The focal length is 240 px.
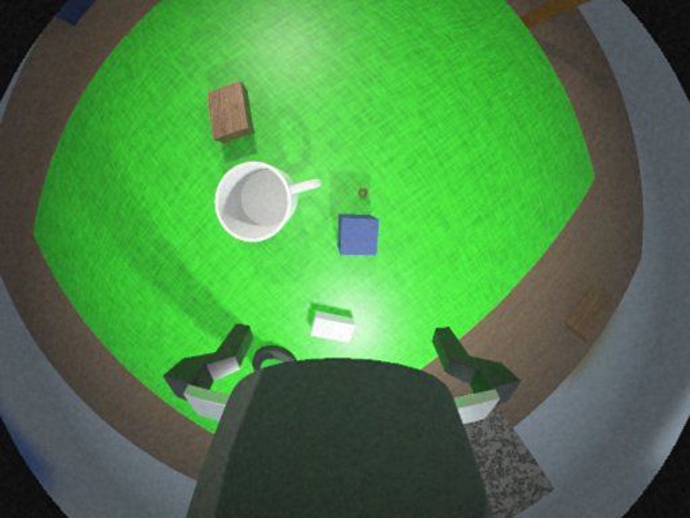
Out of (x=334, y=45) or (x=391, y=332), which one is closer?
(x=334, y=45)

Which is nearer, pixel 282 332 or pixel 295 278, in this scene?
pixel 295 278

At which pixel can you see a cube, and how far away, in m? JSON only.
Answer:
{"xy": [357, 235], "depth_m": 0.314}

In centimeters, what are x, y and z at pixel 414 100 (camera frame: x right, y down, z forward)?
(11.2, -25.4, 30.8)

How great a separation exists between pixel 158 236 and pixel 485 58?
0.70 metres

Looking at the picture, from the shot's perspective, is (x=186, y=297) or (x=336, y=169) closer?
(x=336, y=169)

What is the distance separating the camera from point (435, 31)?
0.26 metres

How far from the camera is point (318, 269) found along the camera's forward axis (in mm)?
375

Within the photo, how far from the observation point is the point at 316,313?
38.7 cm

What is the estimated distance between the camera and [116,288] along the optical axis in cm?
33.4

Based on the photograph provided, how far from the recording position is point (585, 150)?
1.185ft

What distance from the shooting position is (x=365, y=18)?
24.9cm

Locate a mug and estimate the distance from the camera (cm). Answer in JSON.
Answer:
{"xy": [258, 200], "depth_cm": 32.7}

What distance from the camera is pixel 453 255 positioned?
39.8cm

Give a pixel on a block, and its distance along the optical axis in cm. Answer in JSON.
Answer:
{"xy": [229, 112], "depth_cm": 25.2}

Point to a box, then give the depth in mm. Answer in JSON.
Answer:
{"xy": [332, 327], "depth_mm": 383}

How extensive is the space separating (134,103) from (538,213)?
2.806ft

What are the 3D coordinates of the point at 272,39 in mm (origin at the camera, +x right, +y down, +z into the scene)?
(-116, -352, 249)

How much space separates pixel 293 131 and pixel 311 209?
0.404ft

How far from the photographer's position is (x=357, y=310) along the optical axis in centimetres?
40.7

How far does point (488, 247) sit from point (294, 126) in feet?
1.34
